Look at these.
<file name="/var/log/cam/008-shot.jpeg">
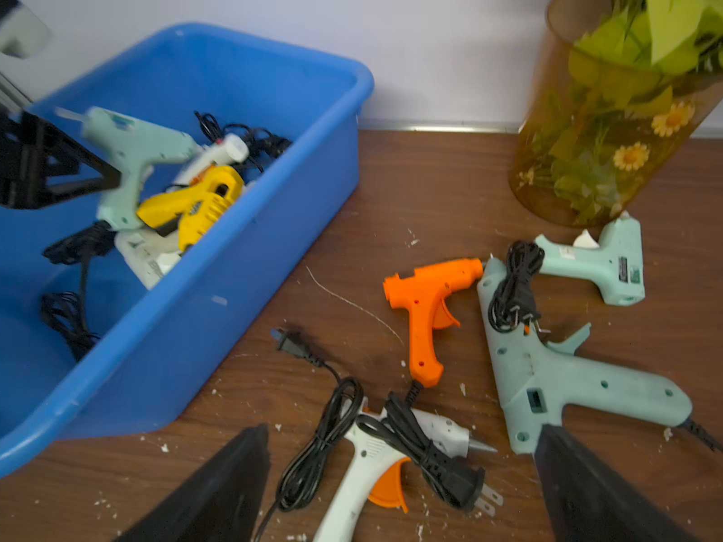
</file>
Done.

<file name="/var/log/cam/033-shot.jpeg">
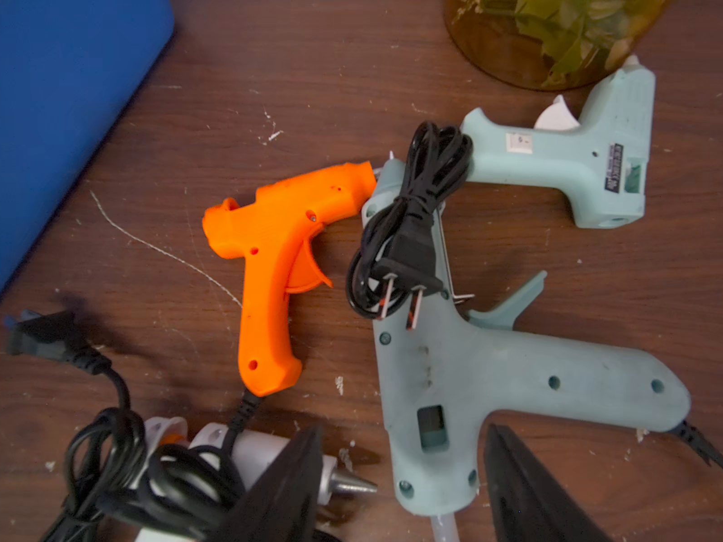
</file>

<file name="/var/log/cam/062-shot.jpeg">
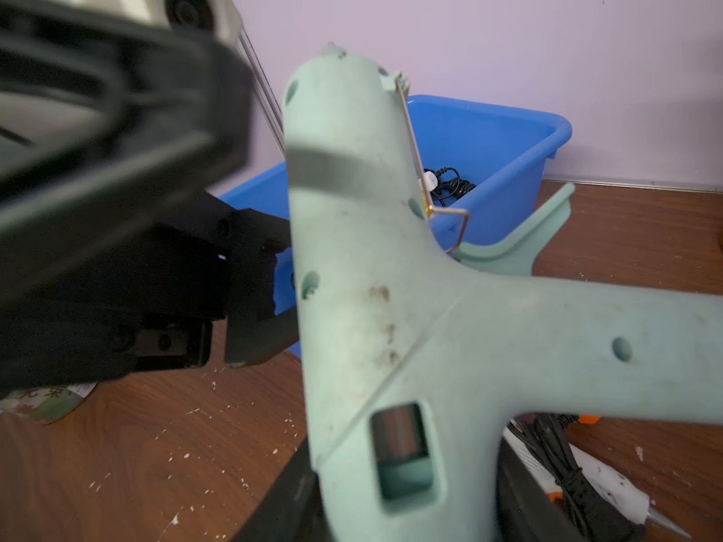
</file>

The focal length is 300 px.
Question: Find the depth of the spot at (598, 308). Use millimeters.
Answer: Around 72 millimetres

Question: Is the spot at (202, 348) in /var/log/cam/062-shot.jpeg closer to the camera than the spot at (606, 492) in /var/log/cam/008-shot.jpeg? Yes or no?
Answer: No

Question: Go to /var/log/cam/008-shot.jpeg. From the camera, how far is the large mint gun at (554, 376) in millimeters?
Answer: Around 231 millimetres

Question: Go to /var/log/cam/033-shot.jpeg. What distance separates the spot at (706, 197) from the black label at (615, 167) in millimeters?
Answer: Around 79 millimetres

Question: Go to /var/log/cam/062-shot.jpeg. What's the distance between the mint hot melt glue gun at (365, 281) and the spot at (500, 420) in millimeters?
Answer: Around 44 millimetres

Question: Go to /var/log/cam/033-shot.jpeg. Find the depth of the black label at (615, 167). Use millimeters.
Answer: Around 160 millimetres

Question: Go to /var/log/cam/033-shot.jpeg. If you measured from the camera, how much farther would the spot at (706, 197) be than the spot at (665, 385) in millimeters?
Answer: Around 42 millimetres

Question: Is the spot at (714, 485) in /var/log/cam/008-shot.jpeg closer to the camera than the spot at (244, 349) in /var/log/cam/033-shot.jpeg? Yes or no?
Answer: No

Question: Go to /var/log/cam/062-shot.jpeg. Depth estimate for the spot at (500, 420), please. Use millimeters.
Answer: Around 68 millimetres

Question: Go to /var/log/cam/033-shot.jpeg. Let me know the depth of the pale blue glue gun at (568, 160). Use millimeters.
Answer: Around 161 millimetres

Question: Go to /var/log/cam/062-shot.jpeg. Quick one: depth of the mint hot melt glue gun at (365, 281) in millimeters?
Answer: Around 78 millimetres

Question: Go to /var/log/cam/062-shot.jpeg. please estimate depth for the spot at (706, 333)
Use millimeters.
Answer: Around 69 millimetres

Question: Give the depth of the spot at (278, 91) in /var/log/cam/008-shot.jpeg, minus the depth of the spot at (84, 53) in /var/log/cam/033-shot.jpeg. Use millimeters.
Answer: 194 millimetres

